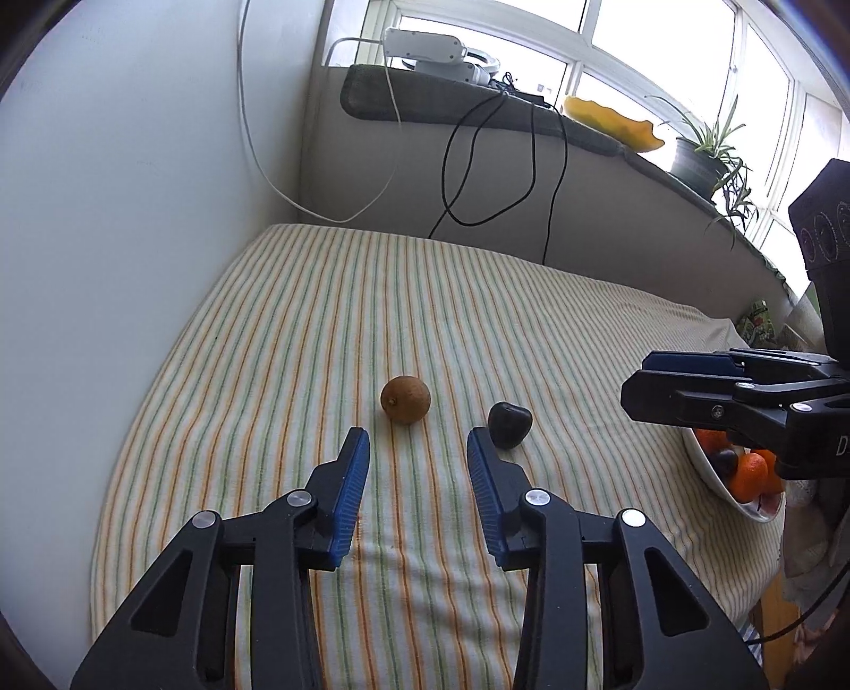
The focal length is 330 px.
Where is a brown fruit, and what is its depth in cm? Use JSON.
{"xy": [405, 399], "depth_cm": 16.3}
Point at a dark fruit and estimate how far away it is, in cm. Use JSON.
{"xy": [509, 417], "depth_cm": 16.7}
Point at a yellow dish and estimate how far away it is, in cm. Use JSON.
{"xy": [611, 120], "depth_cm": 35.2}
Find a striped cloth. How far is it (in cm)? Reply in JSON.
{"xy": [372, 298], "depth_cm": 24.5}
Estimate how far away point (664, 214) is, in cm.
42.8
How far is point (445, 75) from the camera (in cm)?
33.9
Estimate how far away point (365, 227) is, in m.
0.435
